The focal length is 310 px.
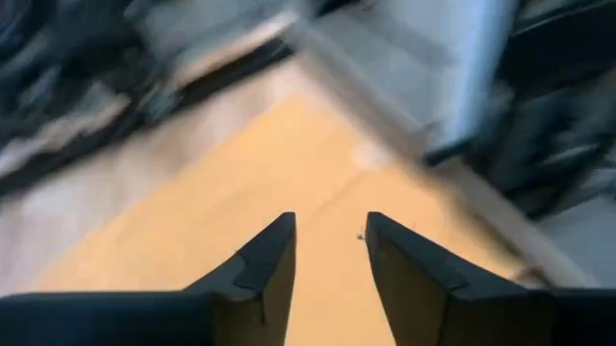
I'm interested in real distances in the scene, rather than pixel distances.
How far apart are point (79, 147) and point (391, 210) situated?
0.614m

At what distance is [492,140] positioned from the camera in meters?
0.419

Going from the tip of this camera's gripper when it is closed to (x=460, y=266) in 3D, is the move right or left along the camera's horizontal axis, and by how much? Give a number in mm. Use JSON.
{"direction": "right", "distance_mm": 22}

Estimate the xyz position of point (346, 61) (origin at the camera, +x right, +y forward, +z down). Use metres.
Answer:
(0.083, 0.648, -0.235)

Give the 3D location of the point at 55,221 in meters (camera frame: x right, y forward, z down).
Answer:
(-0.446, 0.550, 0.084)

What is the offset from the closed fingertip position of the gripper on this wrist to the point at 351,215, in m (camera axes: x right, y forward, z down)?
(0.052, 0.329, 0.039)

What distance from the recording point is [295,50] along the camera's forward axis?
700mm

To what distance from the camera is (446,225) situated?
40.4cm

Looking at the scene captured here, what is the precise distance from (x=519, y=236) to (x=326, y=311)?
25.0cm

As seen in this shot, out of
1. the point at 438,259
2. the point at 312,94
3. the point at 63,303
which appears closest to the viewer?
the point at 63,303

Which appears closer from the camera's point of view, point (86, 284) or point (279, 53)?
point (86, 284)

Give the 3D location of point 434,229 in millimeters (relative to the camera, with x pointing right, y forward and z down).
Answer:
(165, 404, 71)

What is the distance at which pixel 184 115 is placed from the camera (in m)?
0.647

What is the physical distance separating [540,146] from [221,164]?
47.5 cm

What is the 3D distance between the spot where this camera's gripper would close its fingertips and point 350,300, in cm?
30.0

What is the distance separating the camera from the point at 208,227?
18.78 inches

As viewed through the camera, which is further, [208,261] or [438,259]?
[208,261]

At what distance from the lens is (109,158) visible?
2.027 feet

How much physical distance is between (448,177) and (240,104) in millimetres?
410

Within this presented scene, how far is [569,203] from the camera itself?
405mm

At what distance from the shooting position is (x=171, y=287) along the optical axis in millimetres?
431

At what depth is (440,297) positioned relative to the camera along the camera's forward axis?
61 millimetres

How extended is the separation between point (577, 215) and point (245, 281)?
494 mm

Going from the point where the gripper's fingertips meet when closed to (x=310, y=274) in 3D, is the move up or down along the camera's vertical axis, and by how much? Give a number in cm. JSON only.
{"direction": "down", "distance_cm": 10.9}

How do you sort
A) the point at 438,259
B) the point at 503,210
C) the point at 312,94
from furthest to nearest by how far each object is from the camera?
the point at 312,94
the point at 503,210
the point at 438,259

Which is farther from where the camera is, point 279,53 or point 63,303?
point 279,53

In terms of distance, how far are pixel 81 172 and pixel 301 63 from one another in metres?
0.494
